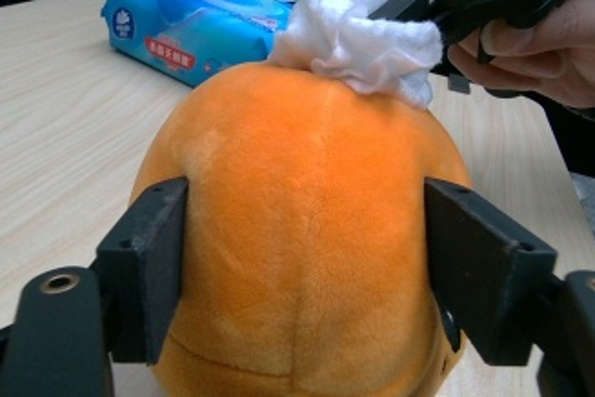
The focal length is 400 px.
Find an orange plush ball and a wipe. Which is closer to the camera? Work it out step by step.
Orange plush ball: pixel (308, 319), depth ≈ 7.5 cm
Wipe: pixel (381, 55), depth ≈ 9.8 cm
Depths: 7.5 < 9.8
Closer to the camera: orange plush ball
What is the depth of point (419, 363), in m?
0.083
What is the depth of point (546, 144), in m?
0.330
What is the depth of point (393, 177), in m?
0.084
